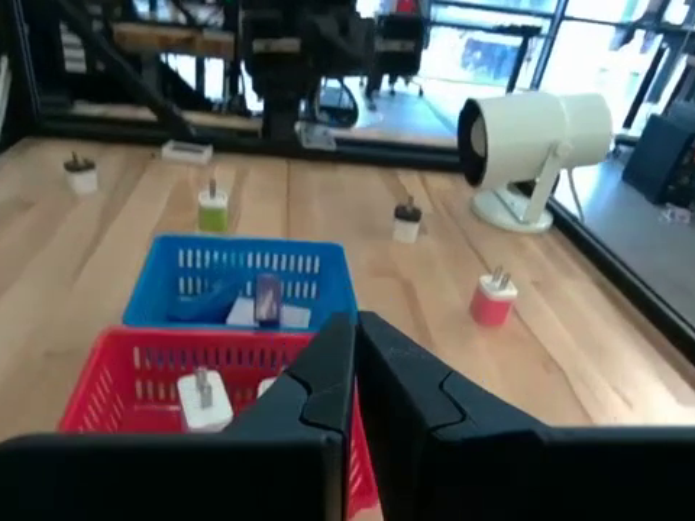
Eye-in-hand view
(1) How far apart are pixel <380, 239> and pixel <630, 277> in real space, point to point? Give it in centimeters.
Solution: Somewhere around 26.8 centimeters.
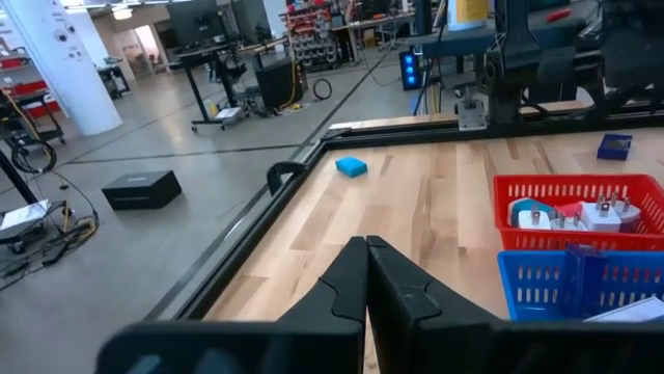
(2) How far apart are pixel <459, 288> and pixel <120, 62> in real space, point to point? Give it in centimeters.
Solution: Somewhere around 630.0 centimeters.
